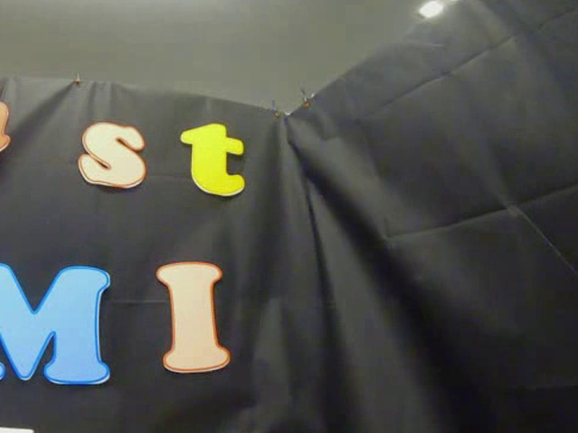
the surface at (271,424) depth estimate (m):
0.81
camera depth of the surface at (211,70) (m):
1.96
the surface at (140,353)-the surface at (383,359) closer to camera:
surface at (140,353)
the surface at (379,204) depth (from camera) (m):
1.01
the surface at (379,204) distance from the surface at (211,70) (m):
1.43
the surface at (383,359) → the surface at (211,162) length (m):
0.79
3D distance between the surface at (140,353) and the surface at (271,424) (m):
0.39
